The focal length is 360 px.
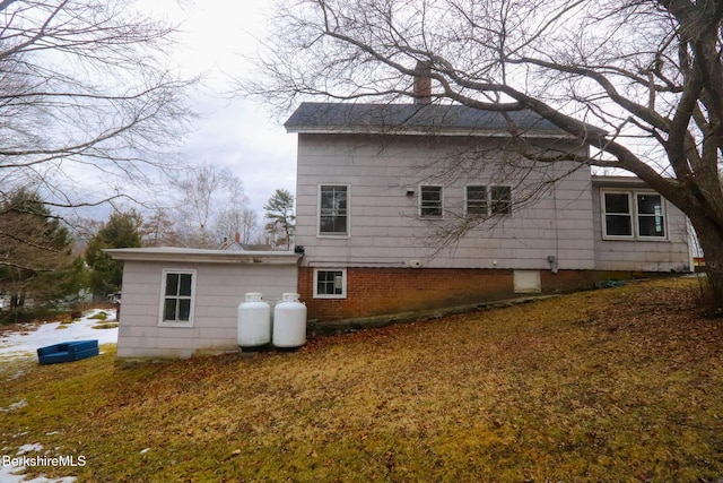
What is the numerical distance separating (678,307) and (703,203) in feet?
7.20

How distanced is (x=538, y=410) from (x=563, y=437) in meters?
0.51

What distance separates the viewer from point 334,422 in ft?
14.1

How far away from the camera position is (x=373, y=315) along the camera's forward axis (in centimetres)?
925

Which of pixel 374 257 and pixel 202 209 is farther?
pixel 202 209

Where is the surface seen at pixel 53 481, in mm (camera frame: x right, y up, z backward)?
(-3332, -2592, -3848)

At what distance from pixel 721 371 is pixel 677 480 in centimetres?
221

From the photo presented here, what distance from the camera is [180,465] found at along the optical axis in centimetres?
386

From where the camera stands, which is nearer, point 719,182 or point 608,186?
point 719,182

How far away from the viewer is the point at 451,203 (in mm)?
9609

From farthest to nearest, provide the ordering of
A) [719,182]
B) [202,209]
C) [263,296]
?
[202,209]
[263,296]
[719,182]

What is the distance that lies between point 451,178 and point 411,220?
4.87 feet

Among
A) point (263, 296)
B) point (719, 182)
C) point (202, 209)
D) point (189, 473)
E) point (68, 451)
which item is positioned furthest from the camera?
point (202, 209)

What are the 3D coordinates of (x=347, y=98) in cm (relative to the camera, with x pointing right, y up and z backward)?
(-28, 281, -702)

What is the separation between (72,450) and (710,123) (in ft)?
33.7

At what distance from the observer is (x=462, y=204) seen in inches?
375

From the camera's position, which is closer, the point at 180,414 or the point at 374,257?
the point at 180,414

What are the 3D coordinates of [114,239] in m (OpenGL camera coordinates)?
(-15.01, 0.14, -21.62)

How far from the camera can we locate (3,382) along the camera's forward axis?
28.2 feet

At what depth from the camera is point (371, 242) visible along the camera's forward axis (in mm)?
9430

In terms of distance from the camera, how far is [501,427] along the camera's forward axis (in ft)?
12.0

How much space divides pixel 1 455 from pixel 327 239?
6.70 metres

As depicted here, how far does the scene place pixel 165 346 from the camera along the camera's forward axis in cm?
839
